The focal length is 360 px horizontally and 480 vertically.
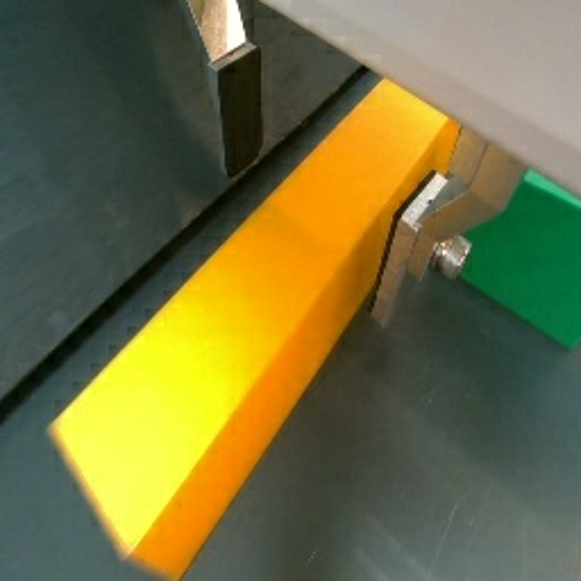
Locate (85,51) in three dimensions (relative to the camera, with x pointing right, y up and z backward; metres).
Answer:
(-0.084, 0.077, -0.150)

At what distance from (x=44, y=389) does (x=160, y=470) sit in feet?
0.278

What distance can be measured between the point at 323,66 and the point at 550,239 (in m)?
0.154

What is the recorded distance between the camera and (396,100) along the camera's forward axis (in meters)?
0.162

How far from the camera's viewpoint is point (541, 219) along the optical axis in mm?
124

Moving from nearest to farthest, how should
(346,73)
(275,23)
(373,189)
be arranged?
(373,189) → (275,23) → (346,73)

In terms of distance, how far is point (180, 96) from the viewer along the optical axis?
171 millimetres

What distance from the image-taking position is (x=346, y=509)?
0.381 feet

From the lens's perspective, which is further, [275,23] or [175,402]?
[275,23]

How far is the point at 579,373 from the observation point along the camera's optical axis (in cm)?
13.5

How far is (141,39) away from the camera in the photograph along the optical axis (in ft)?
0.533

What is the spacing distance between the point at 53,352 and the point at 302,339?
0.110m

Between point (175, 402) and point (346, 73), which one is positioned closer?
point (175, 402)

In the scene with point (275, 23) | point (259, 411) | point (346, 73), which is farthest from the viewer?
point (346, 73)

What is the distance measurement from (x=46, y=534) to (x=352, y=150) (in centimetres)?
15.2

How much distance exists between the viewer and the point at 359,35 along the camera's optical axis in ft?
0.212

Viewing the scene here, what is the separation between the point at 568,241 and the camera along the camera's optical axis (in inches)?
4.78

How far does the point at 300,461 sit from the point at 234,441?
0.105 feet

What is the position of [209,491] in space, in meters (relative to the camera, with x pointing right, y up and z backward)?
(-0.021, -0.042, -0.101)

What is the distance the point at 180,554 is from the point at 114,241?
0.101 m

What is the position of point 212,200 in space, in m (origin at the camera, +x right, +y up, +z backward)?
(-0.036, 0.035, -0.180)

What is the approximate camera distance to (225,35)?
4.83 inches

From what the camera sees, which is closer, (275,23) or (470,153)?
(470,153)
